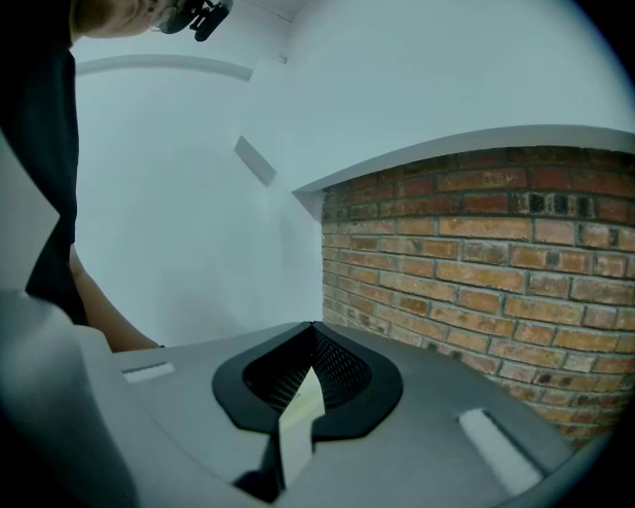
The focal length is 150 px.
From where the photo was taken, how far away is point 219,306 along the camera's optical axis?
62.6 centimetres

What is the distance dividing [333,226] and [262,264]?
38.4 cm

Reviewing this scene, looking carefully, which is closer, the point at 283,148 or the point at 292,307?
the point at 283,148

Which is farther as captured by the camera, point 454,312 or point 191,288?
point 191,288

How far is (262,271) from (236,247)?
17.2 cm

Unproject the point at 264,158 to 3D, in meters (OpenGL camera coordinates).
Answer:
(-0.210, 0.376, -0.538)

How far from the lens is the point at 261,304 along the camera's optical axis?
74.8 cm

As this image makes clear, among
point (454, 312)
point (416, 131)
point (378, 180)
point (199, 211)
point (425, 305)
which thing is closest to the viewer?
point (416, 131)

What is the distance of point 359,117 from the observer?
31.6cm

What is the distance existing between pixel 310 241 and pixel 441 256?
1.681 feet

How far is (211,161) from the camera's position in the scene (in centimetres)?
53.3

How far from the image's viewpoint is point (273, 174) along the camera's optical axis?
1.952 ft

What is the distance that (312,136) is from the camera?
1.522 feet

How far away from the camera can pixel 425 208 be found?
1.211 ft

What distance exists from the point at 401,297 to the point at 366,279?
14.1 centimetres

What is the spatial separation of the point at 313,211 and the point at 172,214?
0.610 m

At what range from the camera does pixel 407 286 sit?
17.04 inches

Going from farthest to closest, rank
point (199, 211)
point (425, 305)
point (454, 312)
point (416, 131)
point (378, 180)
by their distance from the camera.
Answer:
point (199, 211) > point (378, 180) > point (425, 305) > point (454, 312) > point (416, 131)

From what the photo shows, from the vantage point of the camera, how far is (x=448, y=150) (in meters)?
0.238

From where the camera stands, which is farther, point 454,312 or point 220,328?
point 220,328

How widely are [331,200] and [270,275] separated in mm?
463

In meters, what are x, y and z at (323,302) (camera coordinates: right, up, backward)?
(0.029, -0.246, -0.765)

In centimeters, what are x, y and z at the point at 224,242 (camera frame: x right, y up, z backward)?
(-40.7, 5.0, -62.0)
